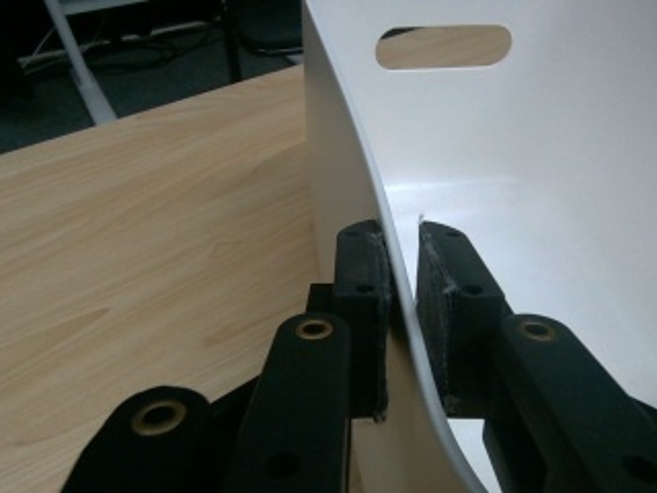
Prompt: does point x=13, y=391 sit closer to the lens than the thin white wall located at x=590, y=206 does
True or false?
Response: true

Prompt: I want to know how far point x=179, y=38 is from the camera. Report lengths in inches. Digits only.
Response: 77.0

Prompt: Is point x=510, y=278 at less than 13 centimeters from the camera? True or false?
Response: false

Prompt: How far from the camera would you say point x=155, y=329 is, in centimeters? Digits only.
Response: 25.0

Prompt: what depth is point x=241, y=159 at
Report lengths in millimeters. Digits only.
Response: 355

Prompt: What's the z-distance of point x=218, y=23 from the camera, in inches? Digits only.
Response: 80.4

